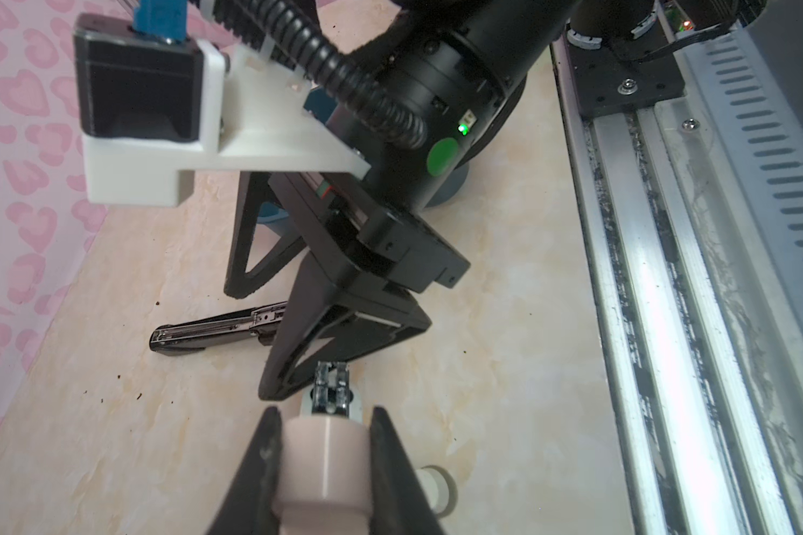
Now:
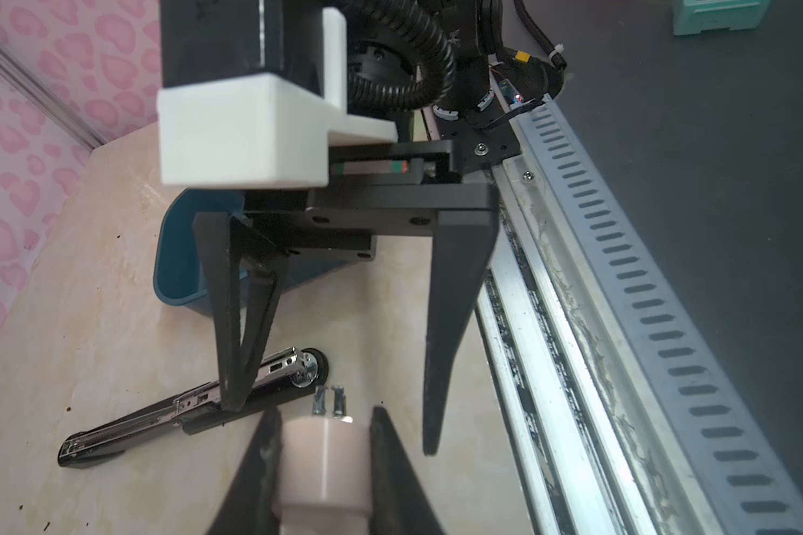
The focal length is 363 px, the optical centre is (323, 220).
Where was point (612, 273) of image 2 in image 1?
[797, 255]
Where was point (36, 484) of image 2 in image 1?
[131, 360]
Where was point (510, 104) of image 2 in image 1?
[676, 32]
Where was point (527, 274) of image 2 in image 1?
[668, 242]
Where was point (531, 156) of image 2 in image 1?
[698, 100]
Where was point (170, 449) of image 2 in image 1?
[247, 353]
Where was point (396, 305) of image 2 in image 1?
[491, 256]
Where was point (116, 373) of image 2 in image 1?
[199, 279]
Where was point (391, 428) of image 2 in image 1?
on the gripper
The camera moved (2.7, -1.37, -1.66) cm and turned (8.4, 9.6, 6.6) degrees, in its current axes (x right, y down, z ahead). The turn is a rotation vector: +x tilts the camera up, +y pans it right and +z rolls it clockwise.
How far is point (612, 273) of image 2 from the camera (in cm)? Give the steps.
In image 1: (797, 255)
Lens distortion: small
Corrected for the turn = (797, 255) rotated by (-8.4, -9.6, -6.6) degrees = (669, 256)
Shift in x = 669 − 612 = 57 px
Pixels from centre = 669 − 323 = 346 px
Depth = (focal length × move right − pixels from centre × move ahead) ÷ shift = (363 × 2.7 − 346 × (-1.66)) ÷ 57 = (980.1 − (-574.36)) ÷ 57 = 1554.46 ÷ 57 = 27.3 cm
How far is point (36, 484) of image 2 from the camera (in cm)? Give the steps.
In image 1: (131, 360)
Lens distortion: small, but non-square pixels can throw off triangulation
Estimated depth ≈ 39.2 cm
